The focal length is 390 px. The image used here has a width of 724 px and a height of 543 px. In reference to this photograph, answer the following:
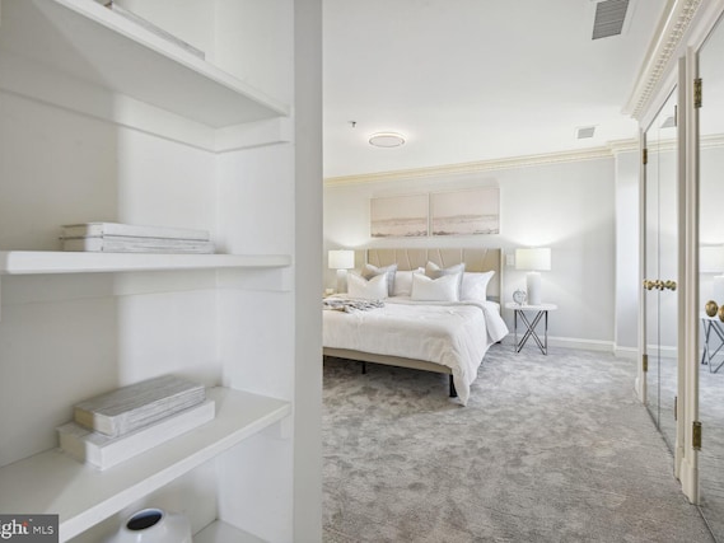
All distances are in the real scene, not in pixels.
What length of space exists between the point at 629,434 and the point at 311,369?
246 centimetres

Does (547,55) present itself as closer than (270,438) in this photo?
No

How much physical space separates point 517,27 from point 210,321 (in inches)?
89.7

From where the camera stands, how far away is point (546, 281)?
489 centimetres

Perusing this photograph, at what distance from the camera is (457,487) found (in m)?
1.94

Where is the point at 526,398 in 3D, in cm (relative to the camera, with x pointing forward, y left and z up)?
(310, -134, -104)

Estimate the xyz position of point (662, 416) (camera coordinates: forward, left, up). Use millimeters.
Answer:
(2444, -1967, -949)

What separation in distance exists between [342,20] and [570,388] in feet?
10.9

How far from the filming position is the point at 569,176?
4.69 meters

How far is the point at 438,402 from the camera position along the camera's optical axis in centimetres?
304

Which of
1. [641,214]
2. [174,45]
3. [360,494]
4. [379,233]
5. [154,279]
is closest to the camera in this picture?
[174,45]

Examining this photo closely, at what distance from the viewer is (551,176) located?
4.78m

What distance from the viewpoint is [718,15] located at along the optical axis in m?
1.51

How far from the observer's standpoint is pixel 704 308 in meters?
1.68

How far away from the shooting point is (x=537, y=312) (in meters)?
4.85

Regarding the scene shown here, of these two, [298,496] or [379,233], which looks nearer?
[298,496]

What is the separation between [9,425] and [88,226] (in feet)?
1.31

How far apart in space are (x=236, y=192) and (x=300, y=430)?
2.24ft

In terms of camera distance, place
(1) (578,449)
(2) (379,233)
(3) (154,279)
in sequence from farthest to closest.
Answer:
(2) (379,233) > (1) (578,449) > (3) (154,279)

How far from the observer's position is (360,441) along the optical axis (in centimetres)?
244

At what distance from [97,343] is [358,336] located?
2.62 m

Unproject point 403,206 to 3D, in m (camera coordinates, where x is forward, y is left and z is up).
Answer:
(5.72, -0.63, 0.97)

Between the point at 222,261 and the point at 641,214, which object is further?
the point at 641,214
